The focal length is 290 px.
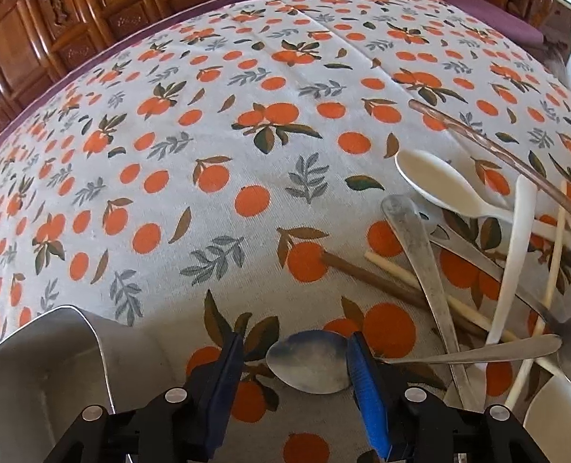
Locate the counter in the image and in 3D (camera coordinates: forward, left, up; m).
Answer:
(182, 144), at (0.202, 0.076, 0.067)

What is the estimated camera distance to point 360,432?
0.103 metres

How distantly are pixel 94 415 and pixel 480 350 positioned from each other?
155mm

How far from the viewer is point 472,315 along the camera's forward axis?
0.117m

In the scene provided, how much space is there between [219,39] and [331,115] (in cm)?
22.0

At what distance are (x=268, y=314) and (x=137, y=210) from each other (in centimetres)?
11.6

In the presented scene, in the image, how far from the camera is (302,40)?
264 mm

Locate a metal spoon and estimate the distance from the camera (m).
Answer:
(312,368), 0.112 m

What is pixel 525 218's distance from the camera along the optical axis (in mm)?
109

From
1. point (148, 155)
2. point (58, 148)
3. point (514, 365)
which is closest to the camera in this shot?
point (514, 365)

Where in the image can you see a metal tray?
(45,371)

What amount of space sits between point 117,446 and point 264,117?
208 mm

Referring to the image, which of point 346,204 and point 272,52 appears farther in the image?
point 272,52

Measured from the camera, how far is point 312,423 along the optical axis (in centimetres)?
10.8

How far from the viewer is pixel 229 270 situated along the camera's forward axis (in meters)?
0.148

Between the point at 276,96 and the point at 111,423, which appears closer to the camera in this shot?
the point at 111,423

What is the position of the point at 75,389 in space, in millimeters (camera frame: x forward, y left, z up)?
(123, 130, -90)

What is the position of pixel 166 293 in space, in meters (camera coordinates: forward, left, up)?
(0.147, 0.065, -0.032)

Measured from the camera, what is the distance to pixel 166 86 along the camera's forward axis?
0.839ft

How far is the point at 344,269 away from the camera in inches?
5.53
